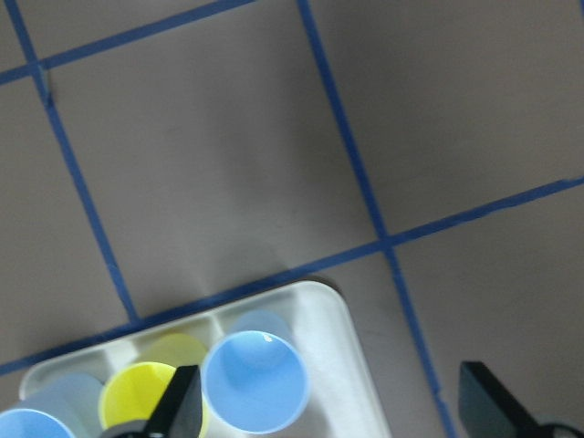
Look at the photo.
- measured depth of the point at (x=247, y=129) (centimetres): 37.8
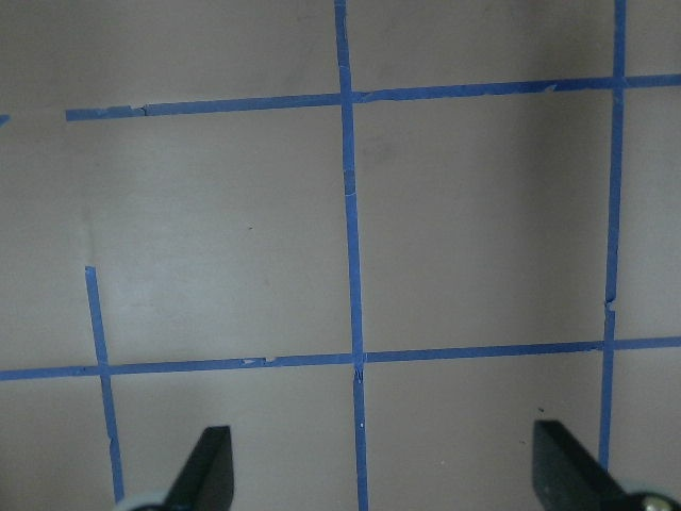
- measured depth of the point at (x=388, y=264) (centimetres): 46.3
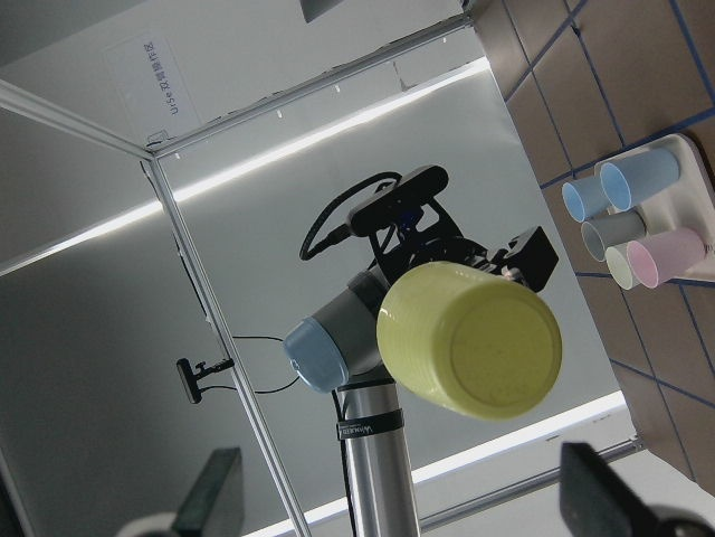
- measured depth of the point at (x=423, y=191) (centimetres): 42.3
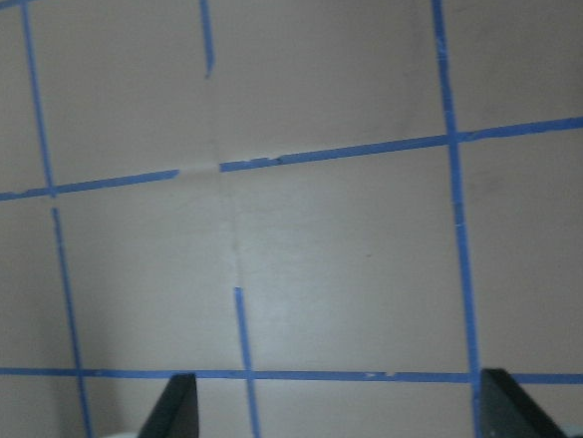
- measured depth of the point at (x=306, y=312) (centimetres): 53.7
